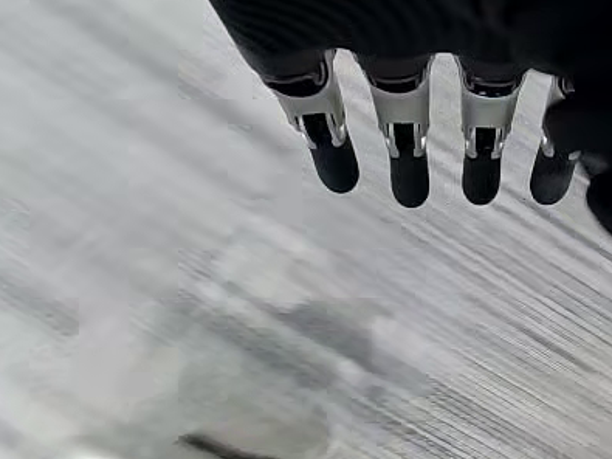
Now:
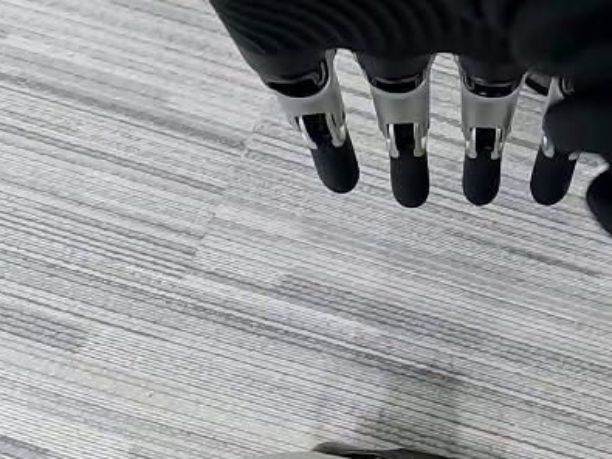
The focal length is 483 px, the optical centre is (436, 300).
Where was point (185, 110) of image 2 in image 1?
[232, 94]
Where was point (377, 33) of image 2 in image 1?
on the gripper
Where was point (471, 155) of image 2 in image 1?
on the gripper
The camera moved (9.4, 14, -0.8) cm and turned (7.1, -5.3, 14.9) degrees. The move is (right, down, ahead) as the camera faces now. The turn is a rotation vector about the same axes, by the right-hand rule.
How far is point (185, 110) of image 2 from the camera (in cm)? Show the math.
Match in image 1: (232, 94)
Lens distortion: small
With the camera's turn undone = (232, 94) rotated by (-7.1, 5.3, -14.9) degrees = (254, 216)
Shift in y = 216 - 110 = 106 px
Pixels from centre = 216 - 300 = -84 px
Depth = (focal length · move down - pixels from centre · move ahead) / shift = (483 · 14 - (-84) · (-0.8)) / 106 = (6762 - 67.2) / 106 = 6694.8 / 106 = 63.2 cm
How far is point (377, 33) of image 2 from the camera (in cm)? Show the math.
Match in image 1: it moves with the camera, so can't triangulate
Estimated depth ≈ 8.3 cm
